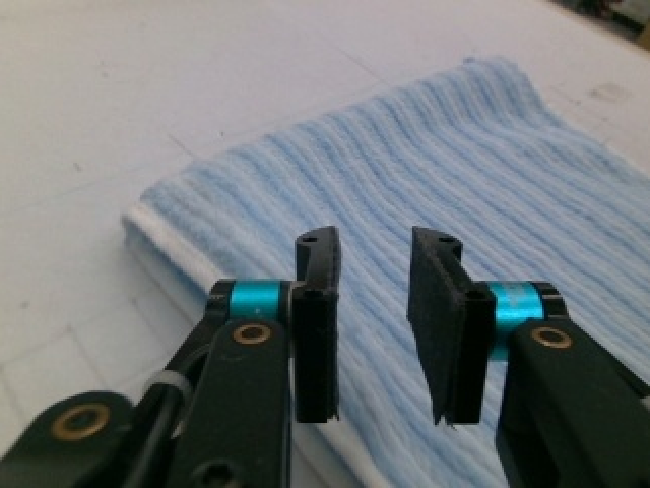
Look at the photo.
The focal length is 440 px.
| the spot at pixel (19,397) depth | 4.8 inches |
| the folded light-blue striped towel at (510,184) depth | 9.1 inches |
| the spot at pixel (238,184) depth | 7.2 inches |
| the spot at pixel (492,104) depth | 10.6 inches |
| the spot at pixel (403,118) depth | 9.4 inches |
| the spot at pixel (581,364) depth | 2.4 inches |
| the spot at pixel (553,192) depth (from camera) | 9.2 inches |
